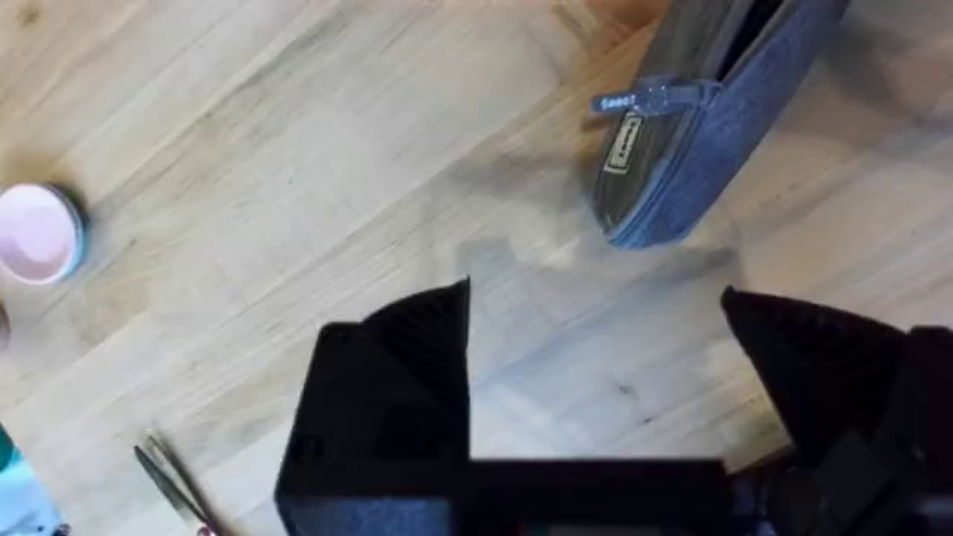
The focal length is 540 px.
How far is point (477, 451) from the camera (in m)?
0.406
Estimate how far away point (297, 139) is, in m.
0.400
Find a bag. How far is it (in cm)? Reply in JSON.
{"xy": [736, 46], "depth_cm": 26.2}
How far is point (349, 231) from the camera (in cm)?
40.2
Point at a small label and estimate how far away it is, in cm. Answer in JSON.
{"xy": [620, 154], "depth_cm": 32.4}
